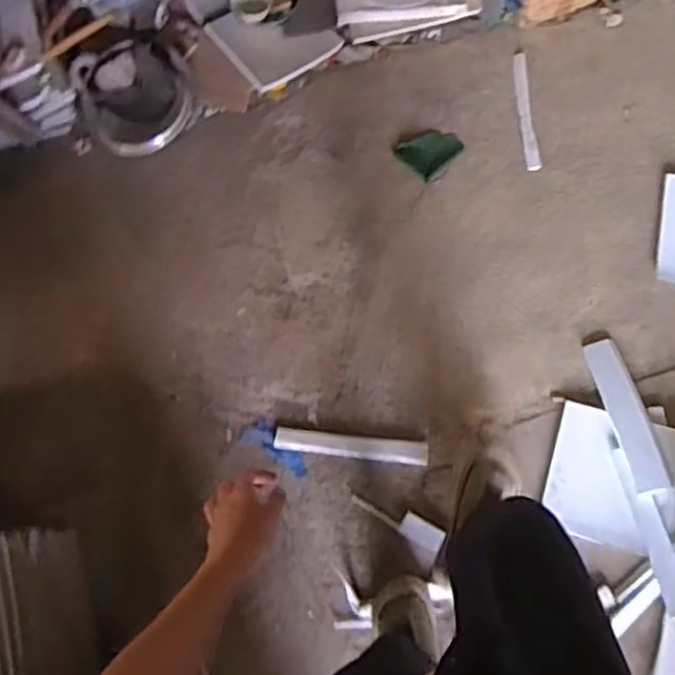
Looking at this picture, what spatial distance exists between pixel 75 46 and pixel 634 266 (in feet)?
4.111

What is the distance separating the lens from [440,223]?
1.393 m

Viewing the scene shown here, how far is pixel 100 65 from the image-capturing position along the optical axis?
1.458 meters

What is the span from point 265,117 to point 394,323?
1.750 feet

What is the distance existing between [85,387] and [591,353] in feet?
3.211

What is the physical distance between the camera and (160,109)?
1450 mm

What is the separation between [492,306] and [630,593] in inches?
22.05

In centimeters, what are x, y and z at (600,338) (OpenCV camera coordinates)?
(51.4, 0.3, 131.7)

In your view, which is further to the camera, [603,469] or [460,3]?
[460,3]

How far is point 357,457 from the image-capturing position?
131.0 centimetres

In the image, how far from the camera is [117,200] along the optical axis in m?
1.470

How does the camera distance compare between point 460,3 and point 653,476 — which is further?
point 460,3

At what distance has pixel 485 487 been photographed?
117.0cm

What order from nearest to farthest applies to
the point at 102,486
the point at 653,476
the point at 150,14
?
the point at 653,476 → the point at 102,486 → the point at 150,14

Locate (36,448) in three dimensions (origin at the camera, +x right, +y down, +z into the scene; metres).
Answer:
(-0.555, 0.200, 1.385)

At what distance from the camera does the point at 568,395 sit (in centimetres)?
130.3

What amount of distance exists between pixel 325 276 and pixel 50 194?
0.600 meters

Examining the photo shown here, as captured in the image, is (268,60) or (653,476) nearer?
(653,476)

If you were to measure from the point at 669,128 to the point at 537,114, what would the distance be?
0.940 ft

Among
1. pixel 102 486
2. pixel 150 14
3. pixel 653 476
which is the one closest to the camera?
pixel 653 476

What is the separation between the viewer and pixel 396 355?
136.0cm

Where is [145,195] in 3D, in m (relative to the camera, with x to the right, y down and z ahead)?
(-0.399, -0.299, 1.469)

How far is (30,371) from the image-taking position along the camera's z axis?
1427 mm
